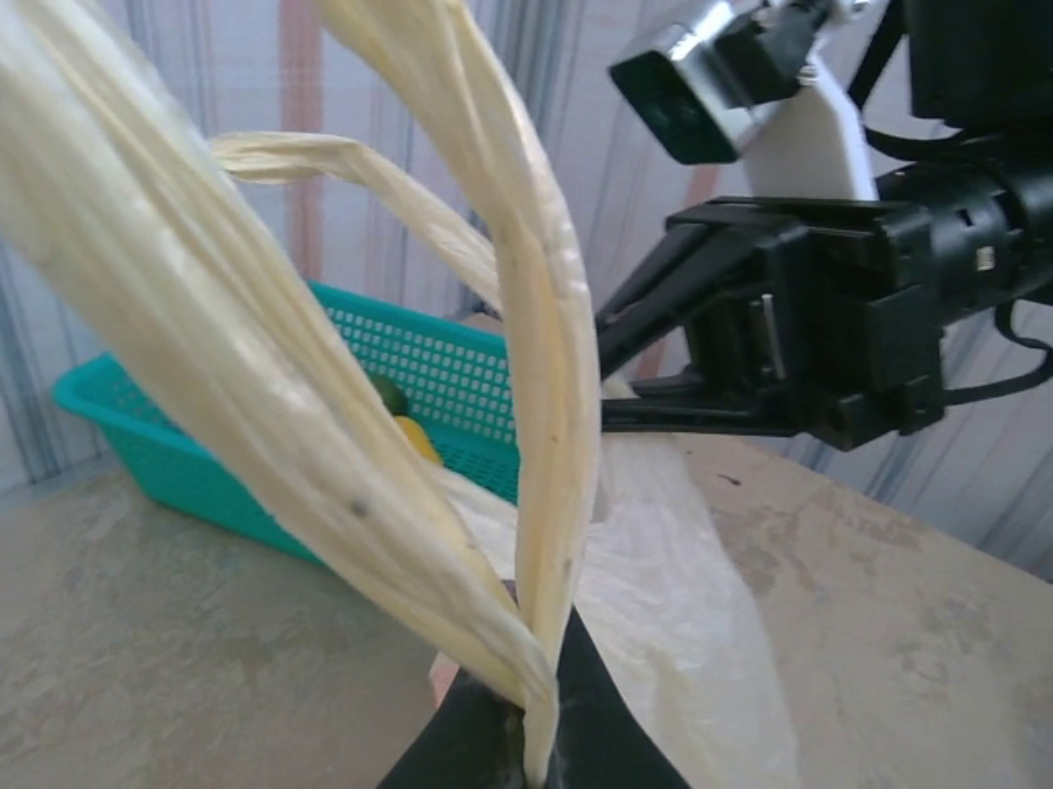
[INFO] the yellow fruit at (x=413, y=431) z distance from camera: 54.7cm.
